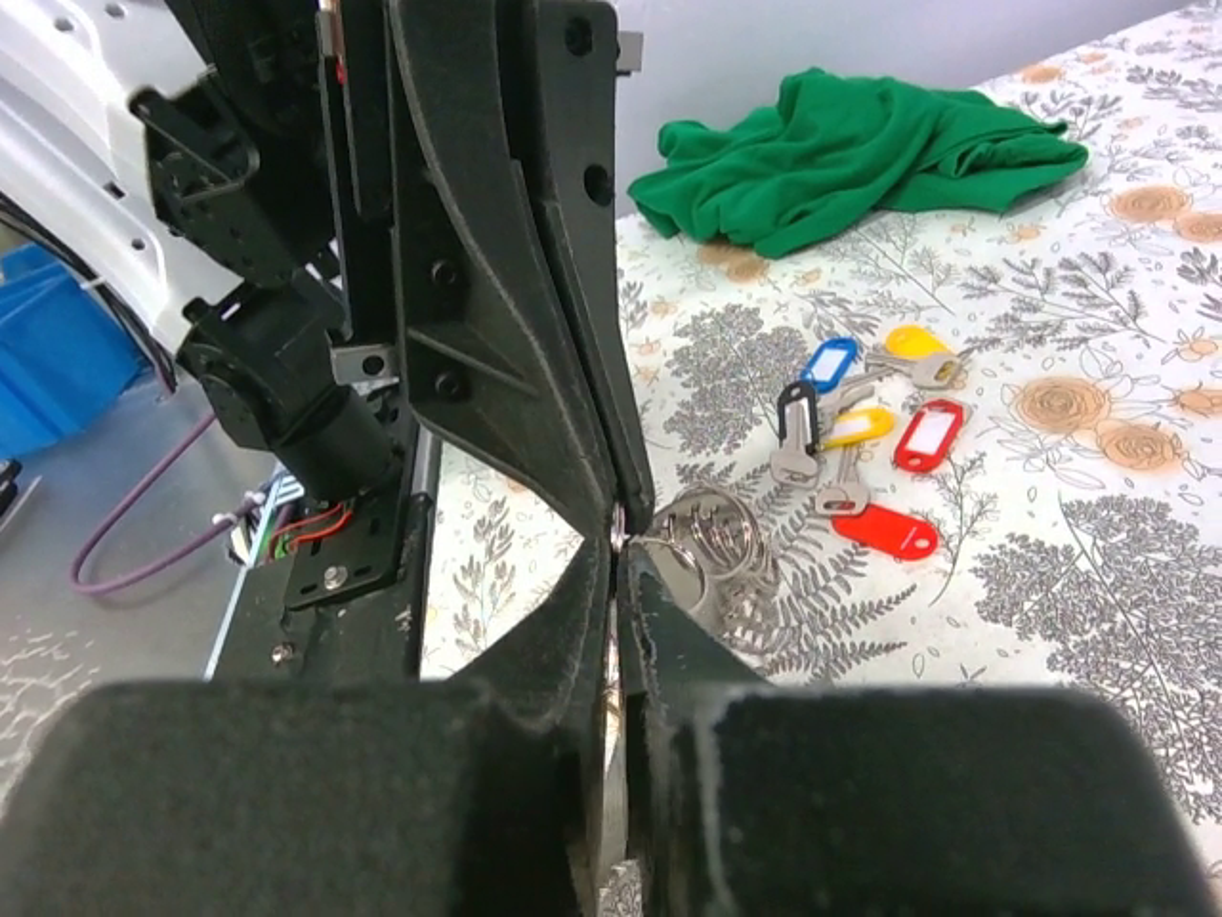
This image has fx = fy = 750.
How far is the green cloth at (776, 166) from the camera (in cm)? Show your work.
Physical span ≈ 27.8 cm
Edges: (631, 195), (1030, 116)
Span in the image = sqrt((1030 - 631)^2 + (195 - 116)^2) = 407 px
Distance from the camera = focal length * physical span / span in the image = 750 * 27.8 / 407 = 51.2 cm
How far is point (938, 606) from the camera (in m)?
0.302
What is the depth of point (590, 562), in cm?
13.0
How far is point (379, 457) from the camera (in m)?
0.466
